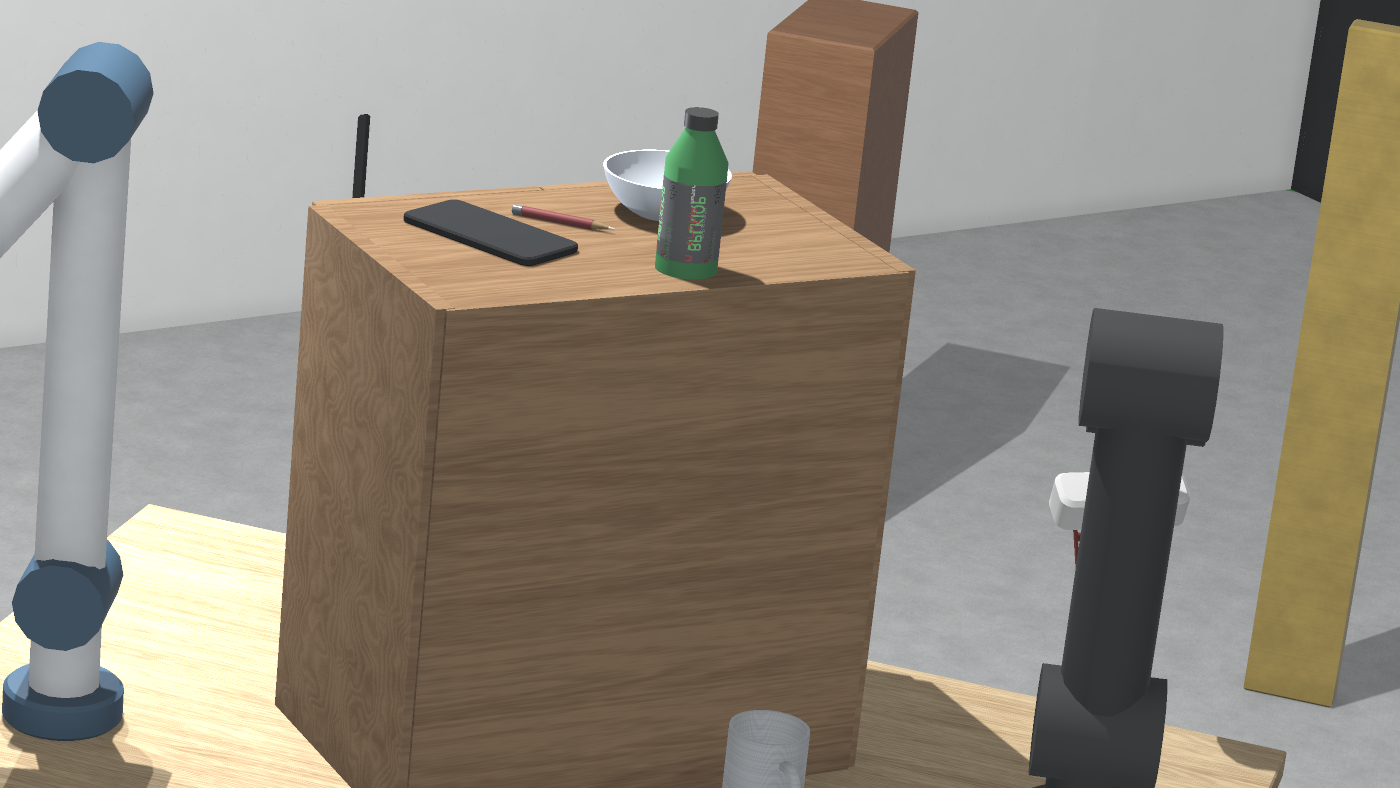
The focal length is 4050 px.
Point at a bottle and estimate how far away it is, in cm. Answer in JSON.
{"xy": [693, 200], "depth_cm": 359.4}
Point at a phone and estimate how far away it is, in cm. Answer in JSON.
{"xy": [491, 232], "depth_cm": 366.3}
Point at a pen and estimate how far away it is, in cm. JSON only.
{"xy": [558, 217], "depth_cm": 372.8}
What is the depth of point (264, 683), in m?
3.93
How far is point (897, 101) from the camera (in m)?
6.04
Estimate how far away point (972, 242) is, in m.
7.68
